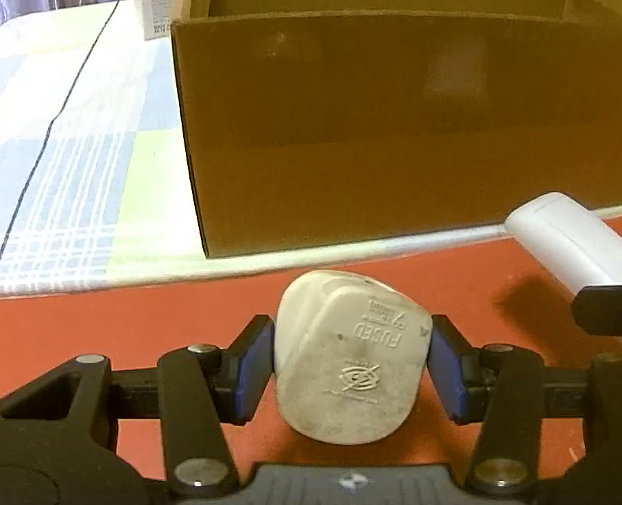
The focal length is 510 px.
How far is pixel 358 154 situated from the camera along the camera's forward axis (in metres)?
0.228

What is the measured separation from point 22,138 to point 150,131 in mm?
106

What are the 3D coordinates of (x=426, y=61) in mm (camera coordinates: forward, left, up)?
(196, -47, 78)

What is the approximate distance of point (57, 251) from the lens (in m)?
0.263

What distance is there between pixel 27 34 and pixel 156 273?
414 mm

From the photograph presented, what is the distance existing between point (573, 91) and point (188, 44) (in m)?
0.180

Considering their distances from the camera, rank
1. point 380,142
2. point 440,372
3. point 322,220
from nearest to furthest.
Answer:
point 440,372 → point 380,142 → point 322,220

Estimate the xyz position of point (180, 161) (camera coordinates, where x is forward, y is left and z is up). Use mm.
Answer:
(322, 86, 58)

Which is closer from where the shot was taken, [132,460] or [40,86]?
[132,460]

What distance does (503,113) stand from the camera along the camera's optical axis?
8.73 inches

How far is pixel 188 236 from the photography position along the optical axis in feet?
0.902

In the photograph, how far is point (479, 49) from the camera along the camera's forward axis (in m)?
0.194

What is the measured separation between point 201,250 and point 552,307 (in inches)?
7.33

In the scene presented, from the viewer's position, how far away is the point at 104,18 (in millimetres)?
501

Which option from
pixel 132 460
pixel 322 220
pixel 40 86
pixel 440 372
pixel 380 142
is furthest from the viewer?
pixel 40 86

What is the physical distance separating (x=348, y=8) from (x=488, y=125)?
0.684 ft

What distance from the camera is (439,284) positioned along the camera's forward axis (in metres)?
0.254

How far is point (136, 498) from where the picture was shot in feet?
0.187

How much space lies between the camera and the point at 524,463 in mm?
63

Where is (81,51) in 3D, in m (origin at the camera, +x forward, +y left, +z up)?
(0.441, 0.230, 0.191)

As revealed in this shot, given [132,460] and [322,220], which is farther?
[322,220]

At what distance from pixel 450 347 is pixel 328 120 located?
0.123m

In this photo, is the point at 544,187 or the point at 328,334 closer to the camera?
the point at 328,334
